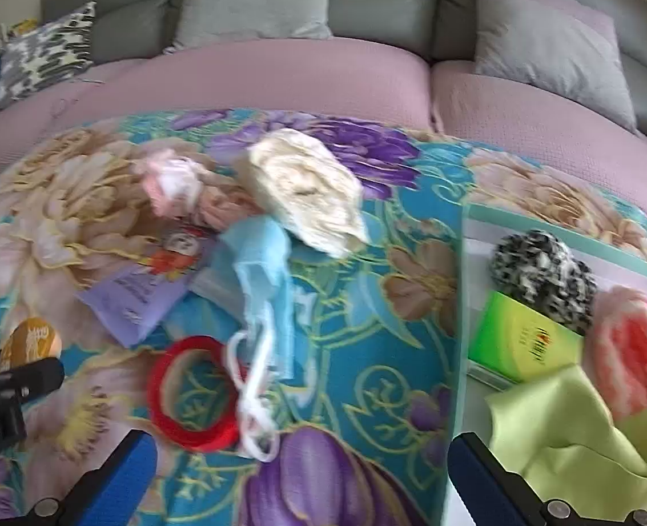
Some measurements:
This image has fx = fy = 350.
[request] Which is farther out, the lime cloth at [566, 430] or pixel [279, 178]?
[reply] I'd go with pixel [279, 178].
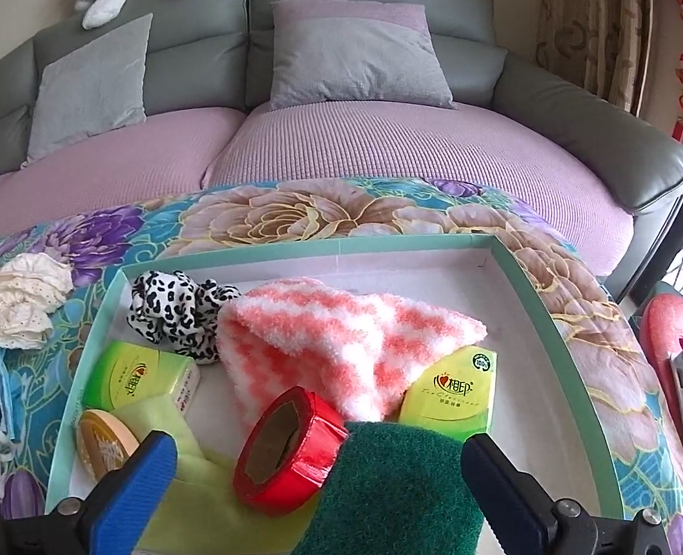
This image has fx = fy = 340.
[request] Which is farther out, pixel [55, 140] or the orange disc at [104, 442]?
[reply] I'd go with pixel [55, 140].
